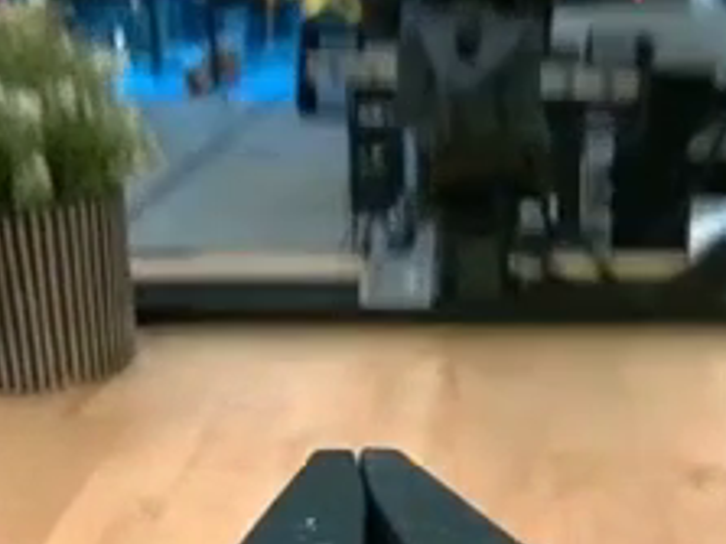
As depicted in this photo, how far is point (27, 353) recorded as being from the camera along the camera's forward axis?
0.649m

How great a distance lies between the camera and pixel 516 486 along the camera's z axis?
52.9 centimetres

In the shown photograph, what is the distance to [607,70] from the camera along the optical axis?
0.574 metres

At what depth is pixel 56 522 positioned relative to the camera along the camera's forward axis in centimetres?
49.5

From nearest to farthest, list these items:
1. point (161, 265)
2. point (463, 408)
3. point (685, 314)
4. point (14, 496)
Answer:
point (14, 496) < point (463, 408) < point (685, 314) < point (161, 265)

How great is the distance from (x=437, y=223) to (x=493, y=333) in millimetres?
87

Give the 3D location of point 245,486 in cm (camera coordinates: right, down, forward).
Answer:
(-6.1, 11.0, 53.2)

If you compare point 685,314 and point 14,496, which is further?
point 685,314

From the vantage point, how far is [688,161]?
107.1cm

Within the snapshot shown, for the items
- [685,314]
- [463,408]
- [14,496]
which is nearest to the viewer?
[14,496]

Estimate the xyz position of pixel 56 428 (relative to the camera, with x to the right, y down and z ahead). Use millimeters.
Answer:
(-180, 92, 602)

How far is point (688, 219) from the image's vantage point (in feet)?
3.550

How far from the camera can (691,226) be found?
42.68 inches

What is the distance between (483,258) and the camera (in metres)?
0.753

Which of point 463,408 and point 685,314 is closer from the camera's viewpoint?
point 463,408

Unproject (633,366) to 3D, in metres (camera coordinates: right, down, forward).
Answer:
(0.169, 0.061, 0.683)

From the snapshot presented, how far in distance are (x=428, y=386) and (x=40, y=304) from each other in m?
0.246

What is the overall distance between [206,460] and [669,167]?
67.8 cm

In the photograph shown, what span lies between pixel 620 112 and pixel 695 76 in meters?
0.516

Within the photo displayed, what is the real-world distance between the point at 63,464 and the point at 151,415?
7.5 centimetres

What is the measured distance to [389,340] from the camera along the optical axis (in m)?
0.740

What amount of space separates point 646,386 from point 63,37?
41.7cm
